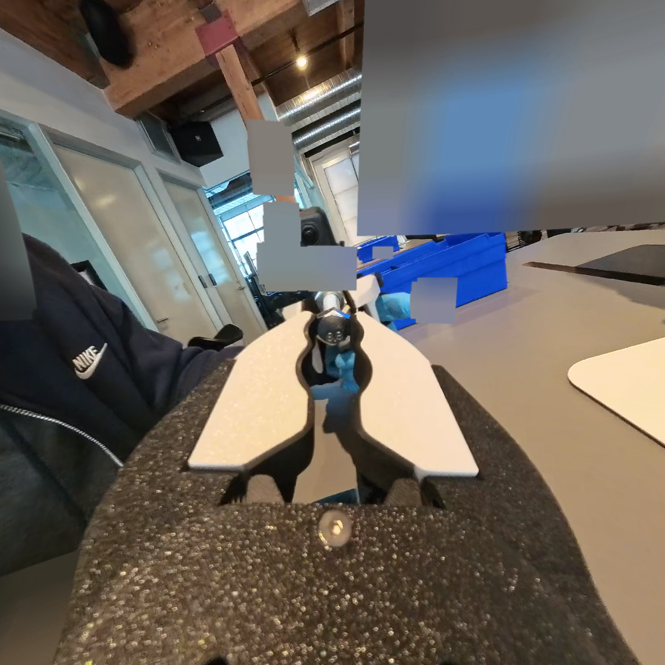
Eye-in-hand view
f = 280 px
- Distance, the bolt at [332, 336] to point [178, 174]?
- Somewhere around 169.9 inches.
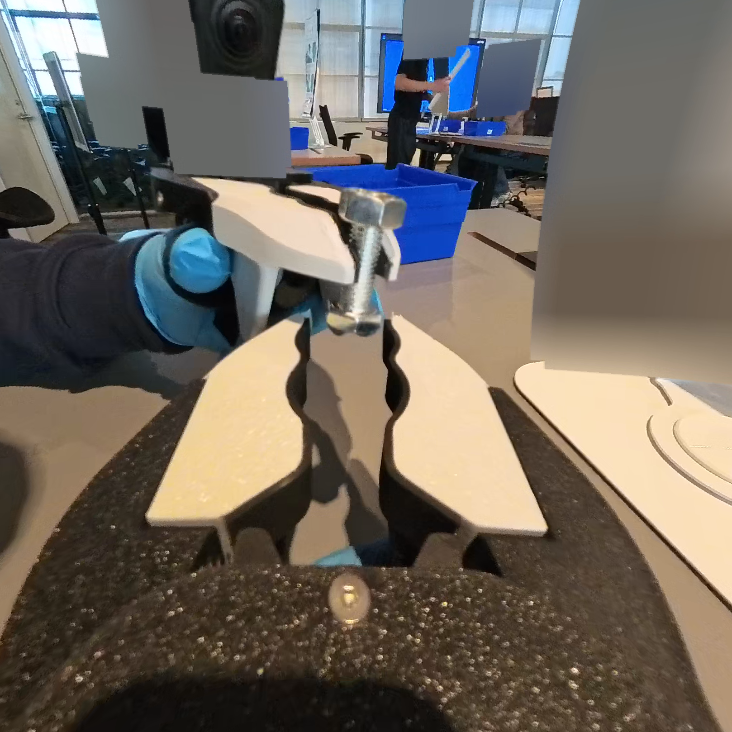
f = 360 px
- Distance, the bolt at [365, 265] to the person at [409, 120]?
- Somewhere around 122.3 inches.
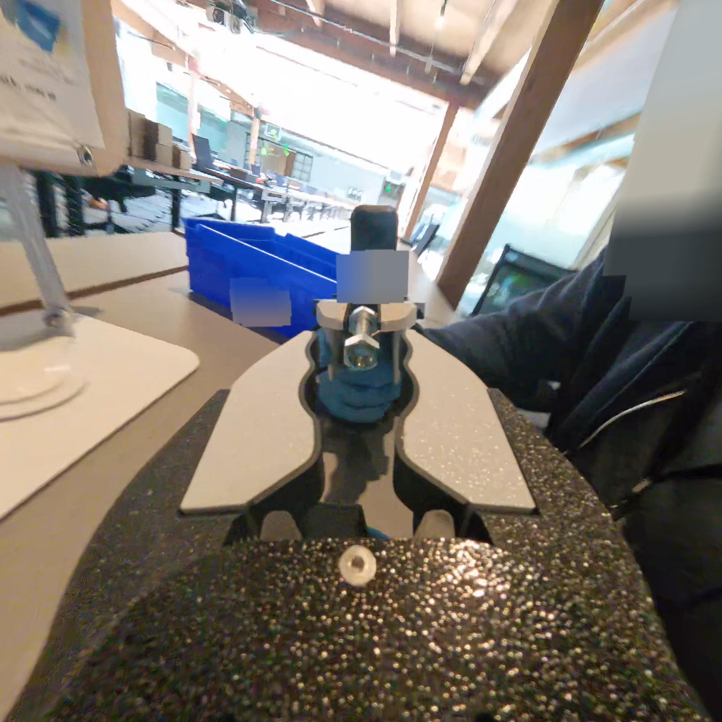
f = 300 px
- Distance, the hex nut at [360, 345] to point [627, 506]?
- Somewhere around 11.4 inches.
